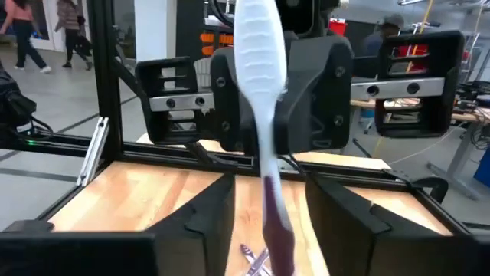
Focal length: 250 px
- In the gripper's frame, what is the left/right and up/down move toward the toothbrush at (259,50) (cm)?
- 0.5 cm left, 5.4 cm up.
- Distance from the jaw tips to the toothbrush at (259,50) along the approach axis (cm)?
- 0.9 cm.
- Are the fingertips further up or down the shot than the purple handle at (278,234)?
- Up.
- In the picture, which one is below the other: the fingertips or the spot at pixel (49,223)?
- The spot at pixel (49,223).
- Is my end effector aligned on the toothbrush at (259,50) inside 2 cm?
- No.
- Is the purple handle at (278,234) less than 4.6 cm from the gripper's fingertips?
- Yes.
